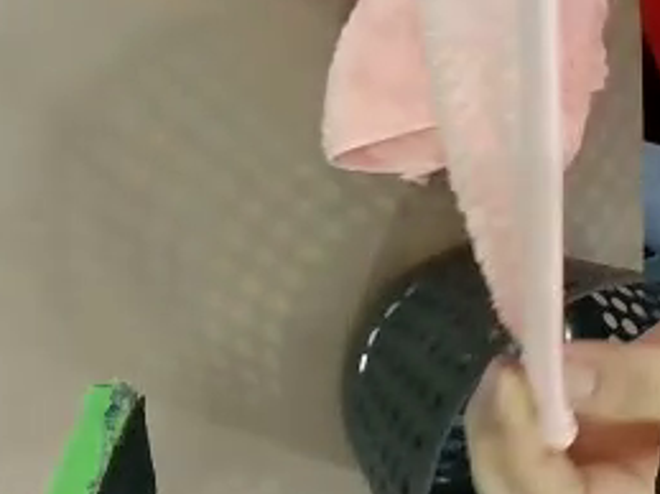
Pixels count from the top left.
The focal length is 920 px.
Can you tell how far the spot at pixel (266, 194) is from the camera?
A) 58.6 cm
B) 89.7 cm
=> A
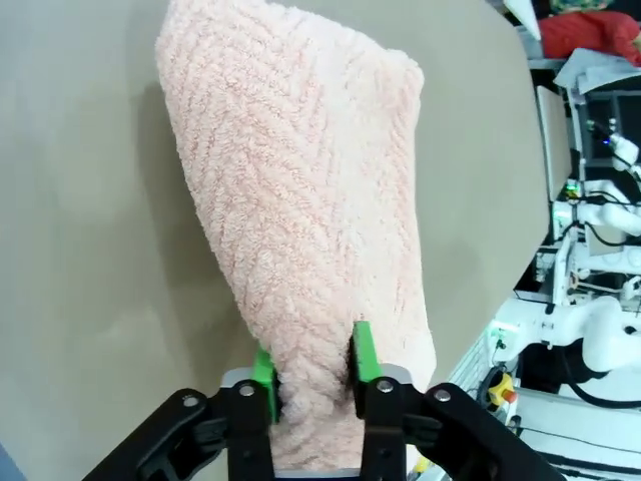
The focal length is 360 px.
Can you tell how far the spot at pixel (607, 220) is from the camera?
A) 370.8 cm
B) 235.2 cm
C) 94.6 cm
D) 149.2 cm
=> D
